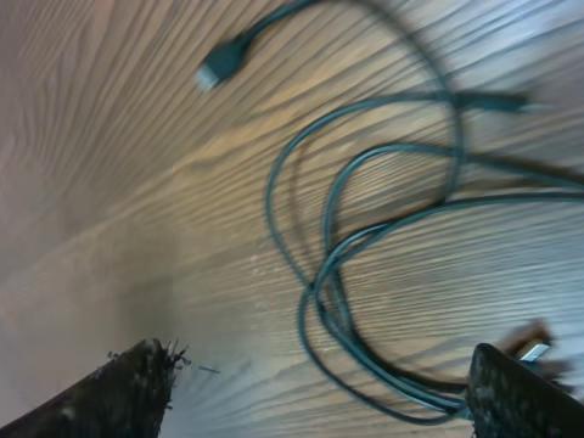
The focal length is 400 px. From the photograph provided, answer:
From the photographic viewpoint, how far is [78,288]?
46.4cm

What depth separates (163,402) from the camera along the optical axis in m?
0.093

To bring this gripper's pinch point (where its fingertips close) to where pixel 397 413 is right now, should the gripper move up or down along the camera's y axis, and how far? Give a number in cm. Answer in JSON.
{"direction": "down", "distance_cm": 9.3}

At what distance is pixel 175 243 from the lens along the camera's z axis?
1.074 feet

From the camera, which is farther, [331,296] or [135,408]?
[331,296]

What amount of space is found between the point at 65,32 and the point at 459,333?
0.350 metres

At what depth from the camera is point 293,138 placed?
0.744 feet

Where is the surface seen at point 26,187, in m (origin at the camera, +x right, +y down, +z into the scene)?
(-0.284, -0.033, 0.447)

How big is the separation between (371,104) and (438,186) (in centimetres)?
5.2

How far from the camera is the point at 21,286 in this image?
564mm

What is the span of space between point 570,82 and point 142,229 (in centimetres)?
31.6

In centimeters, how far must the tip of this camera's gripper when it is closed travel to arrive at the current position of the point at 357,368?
18.3

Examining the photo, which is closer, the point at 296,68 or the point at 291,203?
the point at 296,68

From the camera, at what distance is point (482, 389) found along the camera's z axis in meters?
0.086

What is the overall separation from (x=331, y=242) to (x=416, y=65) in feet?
0.361

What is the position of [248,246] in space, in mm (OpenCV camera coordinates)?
(-29, 19, 280)

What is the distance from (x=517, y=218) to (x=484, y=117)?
0.159ft

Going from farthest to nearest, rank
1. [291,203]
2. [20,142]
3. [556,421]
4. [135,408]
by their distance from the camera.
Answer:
[20,142] > [291,203] > [135,408] > [556,421]

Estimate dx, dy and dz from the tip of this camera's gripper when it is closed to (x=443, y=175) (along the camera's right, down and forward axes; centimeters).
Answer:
(6.5, -5.5, 9.0)

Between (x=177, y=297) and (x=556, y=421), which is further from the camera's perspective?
(x=177, y=297)

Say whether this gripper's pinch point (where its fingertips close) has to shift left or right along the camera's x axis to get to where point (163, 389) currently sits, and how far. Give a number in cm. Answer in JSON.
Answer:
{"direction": "left", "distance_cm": 3.7}

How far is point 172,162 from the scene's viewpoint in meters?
0.295

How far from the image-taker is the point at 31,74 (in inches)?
14.24

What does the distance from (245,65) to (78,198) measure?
0.249 metres

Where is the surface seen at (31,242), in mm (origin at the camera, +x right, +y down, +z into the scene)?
(-308, 28, 493)

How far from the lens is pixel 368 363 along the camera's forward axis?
9.71 inches

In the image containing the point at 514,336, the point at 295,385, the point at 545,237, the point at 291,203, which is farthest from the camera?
the point at 295,385
